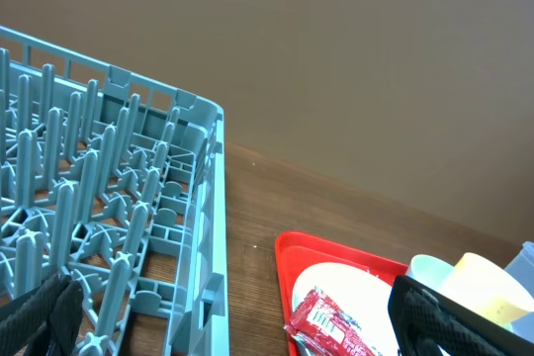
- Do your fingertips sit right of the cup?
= No
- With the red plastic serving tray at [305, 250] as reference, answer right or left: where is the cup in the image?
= right
